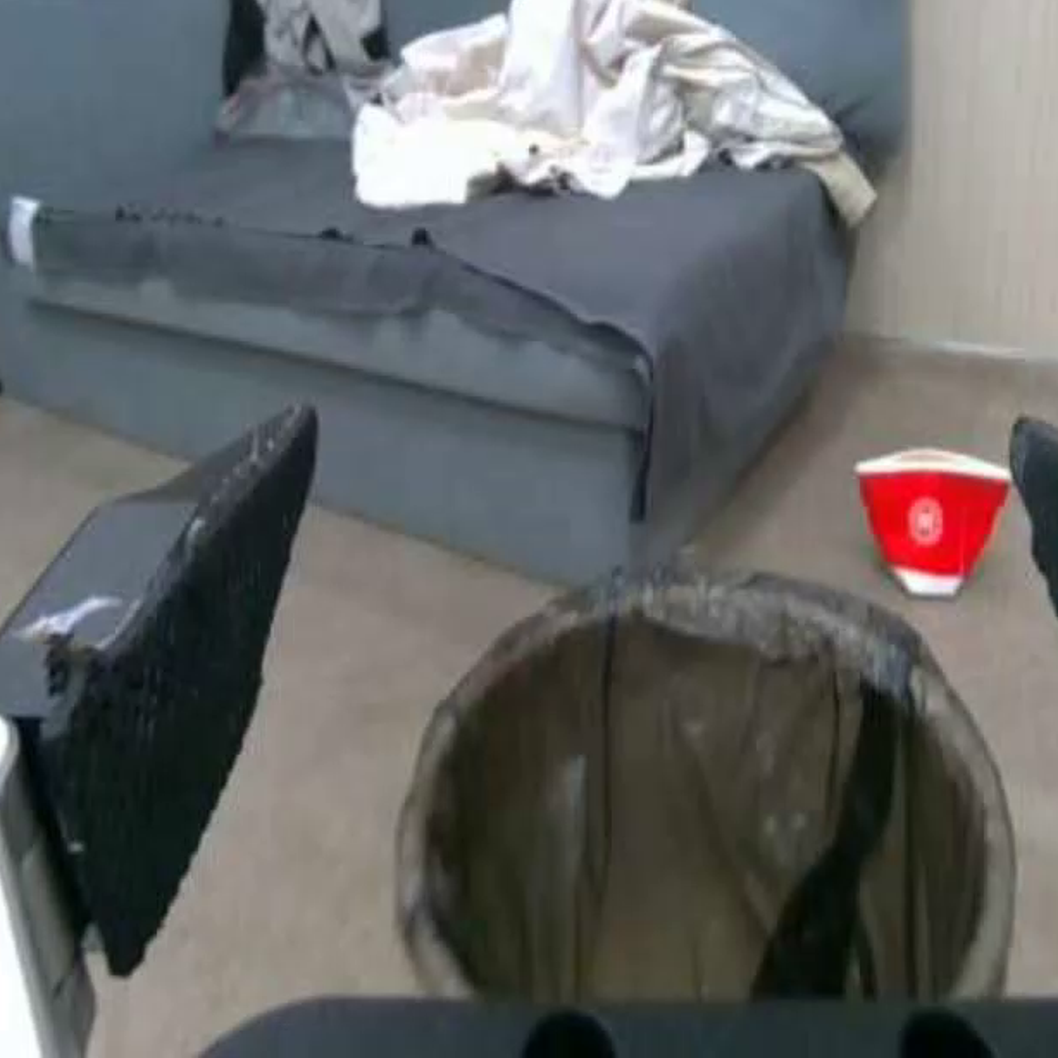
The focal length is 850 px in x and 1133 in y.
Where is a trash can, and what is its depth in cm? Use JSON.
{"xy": [700, 788], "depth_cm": 47.1}
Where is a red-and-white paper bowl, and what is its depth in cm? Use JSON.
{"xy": [929, 500], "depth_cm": 87.3}
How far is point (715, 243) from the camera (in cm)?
89.5
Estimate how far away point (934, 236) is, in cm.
135.4
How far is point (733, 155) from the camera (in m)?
1.13
